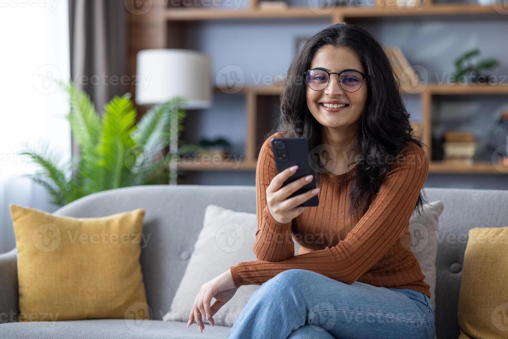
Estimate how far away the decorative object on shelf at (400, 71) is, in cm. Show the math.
Edge pixels: (394, 47), (412, 89)
Physical span ≈ 28.6 cm
Span in pixels = √((412 - 394)² + (89 - 47)²) = 46 px
Focal length ≈ 530 px
Depth = focal length × physical span / span in pixels = 530 × 28.6 / 46 = 329.5 cm
